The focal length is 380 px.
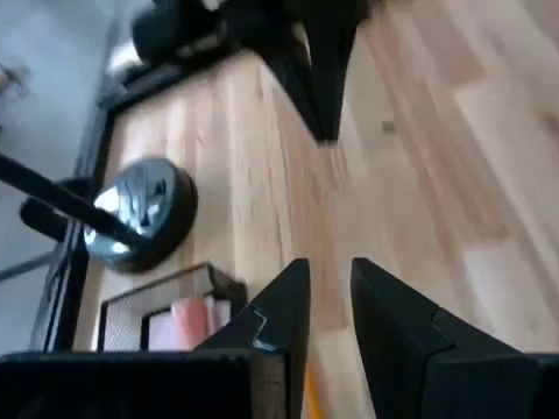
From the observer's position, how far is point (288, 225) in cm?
32.8

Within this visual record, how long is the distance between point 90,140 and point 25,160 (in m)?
2.736

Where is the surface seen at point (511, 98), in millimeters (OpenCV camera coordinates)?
(188, -90, 292)

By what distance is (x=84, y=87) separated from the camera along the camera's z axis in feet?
9.739

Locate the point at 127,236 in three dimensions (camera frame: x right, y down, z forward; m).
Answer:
(-0.146, 0.027, 0.373)

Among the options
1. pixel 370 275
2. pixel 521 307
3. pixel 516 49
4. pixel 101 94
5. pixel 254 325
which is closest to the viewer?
pixel 254 325

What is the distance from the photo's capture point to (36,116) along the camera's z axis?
3.067m

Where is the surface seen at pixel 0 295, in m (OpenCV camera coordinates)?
(-1.480, 0.456, 2.078)

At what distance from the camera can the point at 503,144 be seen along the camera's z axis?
0.275m

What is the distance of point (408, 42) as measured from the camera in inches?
14.82

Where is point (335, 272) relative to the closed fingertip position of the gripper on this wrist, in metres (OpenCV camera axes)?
(0.026, 0.028, 0.177)

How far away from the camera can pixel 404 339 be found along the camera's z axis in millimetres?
64

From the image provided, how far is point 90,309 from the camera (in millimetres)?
387

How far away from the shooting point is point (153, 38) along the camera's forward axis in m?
0.508

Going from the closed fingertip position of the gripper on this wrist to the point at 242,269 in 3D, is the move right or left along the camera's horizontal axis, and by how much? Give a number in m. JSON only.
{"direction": "left", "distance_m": 0.048}

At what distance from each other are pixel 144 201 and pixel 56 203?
0.249 ft

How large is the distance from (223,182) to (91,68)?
3265 millimetres

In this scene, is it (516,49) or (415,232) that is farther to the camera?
(516,49)

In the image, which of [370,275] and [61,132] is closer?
[370,275]

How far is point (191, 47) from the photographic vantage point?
515 millimetres

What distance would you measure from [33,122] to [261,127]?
3.301 metres

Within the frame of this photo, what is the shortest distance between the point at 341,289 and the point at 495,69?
231mm

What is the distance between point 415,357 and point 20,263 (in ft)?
8.384

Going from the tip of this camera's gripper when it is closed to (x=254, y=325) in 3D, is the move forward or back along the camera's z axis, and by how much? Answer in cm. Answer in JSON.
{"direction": "back", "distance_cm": 4.2}

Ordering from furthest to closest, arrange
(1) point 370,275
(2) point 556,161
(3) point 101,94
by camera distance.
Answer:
1. (3) point 101,94
2. (2) point 556,161
3. (1) point 370,275

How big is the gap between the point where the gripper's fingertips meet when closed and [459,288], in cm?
16.9

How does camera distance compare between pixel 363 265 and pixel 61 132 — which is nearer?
pixel 363 265
